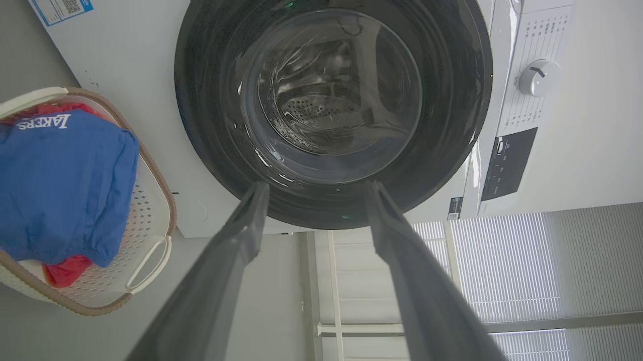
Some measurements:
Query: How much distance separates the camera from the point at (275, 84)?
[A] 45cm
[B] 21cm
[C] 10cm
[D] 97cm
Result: [A]
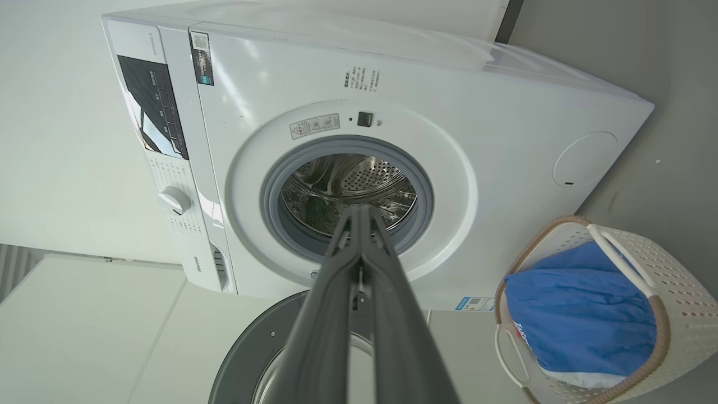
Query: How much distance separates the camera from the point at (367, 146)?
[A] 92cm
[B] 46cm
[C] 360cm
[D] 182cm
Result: [B]
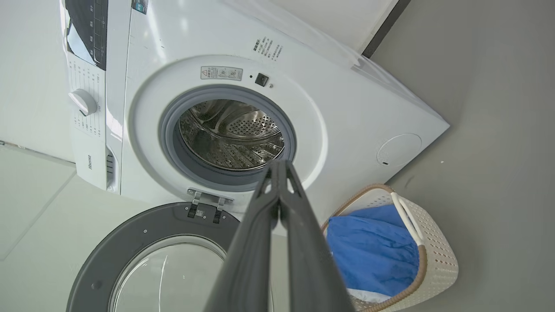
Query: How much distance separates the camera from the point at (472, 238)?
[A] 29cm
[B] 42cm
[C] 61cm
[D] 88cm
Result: [B]
